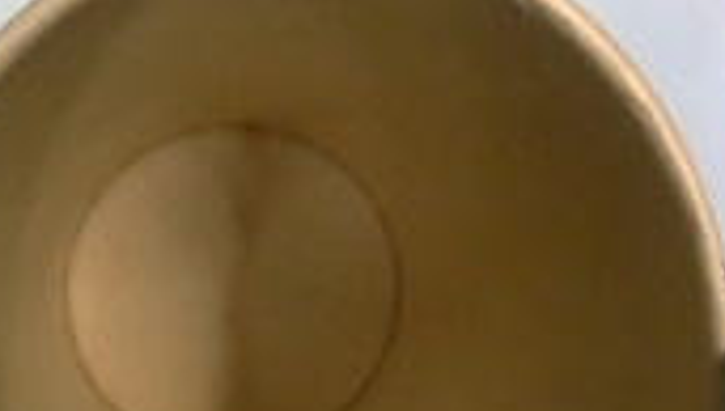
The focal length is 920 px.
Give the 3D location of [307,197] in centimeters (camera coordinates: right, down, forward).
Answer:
(-0.9, -0.1, 14.7)

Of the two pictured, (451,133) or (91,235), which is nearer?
(451,133)

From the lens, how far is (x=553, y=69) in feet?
0.271

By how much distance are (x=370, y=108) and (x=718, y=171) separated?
0.240 metres

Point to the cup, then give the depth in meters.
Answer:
(294, 374), 0.153 meters

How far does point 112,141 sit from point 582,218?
0.057m

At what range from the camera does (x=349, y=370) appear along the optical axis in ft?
0.501

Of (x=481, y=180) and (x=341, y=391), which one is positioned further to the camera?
(x=341, y=391)

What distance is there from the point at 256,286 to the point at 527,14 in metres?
0.083

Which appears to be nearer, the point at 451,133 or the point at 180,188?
the point at 451,133

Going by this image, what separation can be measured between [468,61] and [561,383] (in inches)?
1.34

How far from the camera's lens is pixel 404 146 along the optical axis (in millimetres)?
115

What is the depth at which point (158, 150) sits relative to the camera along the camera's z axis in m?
0.139

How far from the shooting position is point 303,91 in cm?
11.4

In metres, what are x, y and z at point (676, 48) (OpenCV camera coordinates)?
(0.098, -0.050, 0.322)

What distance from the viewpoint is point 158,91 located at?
103 mm

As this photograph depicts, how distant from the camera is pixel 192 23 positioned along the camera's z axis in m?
0.087

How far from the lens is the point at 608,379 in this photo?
91 mm
